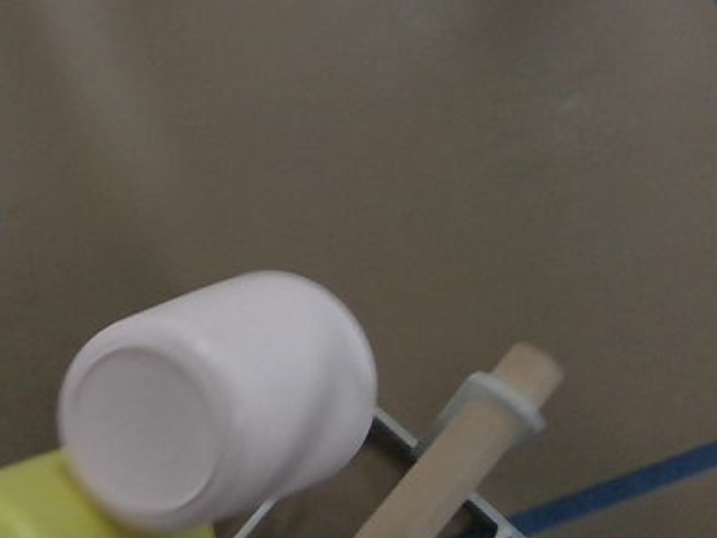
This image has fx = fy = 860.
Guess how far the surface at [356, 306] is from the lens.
about 39.1 centimetres
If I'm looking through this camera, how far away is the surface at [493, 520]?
about 35.6 centimetres
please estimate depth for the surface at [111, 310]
about 38.7 centimetres
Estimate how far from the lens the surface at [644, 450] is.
about 37.1 centimetres
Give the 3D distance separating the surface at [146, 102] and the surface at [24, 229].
about 8.9 centimetres
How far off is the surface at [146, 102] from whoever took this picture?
about 43.1 centimetres
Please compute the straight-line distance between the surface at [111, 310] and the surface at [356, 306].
about 11.2 centimetres
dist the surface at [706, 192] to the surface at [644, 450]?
about 13.2 centimetres
